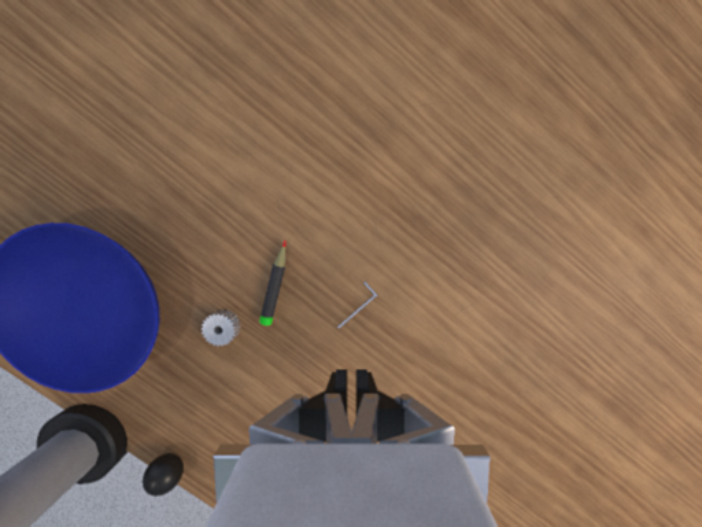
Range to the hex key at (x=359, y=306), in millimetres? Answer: ~317 millimetres
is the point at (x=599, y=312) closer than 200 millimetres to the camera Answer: no
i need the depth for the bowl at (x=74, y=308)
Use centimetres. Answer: ~31.5 centimetres
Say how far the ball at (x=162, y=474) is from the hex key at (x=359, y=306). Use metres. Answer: ~0.282 metres
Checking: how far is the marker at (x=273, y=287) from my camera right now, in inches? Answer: ~11.9 inches
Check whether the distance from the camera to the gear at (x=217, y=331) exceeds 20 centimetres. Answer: yes
